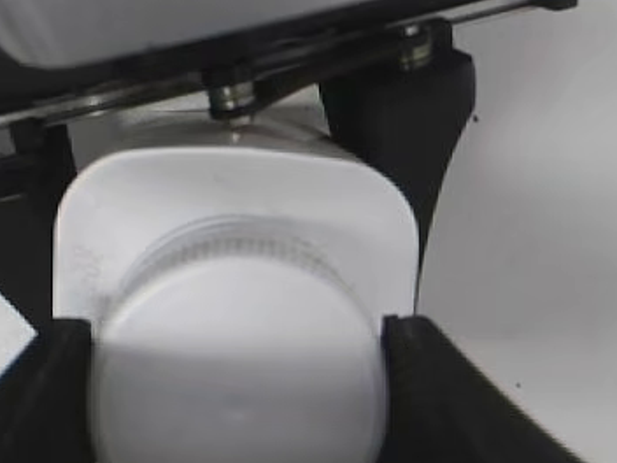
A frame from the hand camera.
The cap at (234,411) and point (225,430) are 3 millimeters apart.
In this image, the depth of the cap at (234,411) is roughly 105 millimeters.
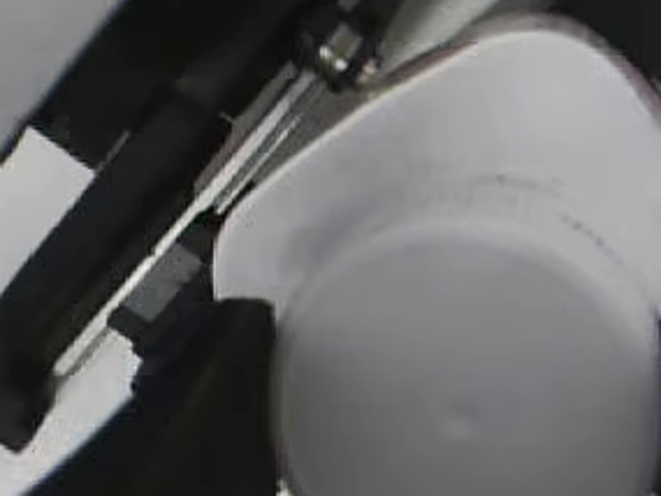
The cap at (460,434) and point (144,219) are 77 millimeters apart.
In this image, the depth of point (91,130) is roughly 154 millimeters.
